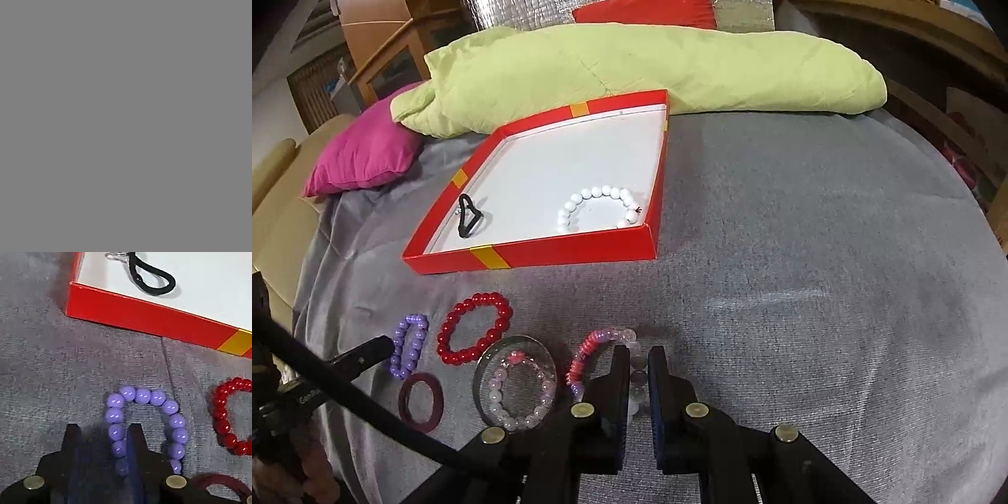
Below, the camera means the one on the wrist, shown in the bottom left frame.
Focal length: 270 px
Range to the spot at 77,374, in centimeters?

About 15.5 centimeters from the camera.

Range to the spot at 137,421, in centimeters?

About 15.1 centimeters from the camera.

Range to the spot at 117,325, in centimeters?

About 18.7 centimeters from the camera.

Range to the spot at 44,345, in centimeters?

About 15.8 centimeters from the camera.

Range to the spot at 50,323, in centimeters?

About 16.9 centimeters from the camera.

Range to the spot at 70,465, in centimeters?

About 8.3 centimeters from the camera.

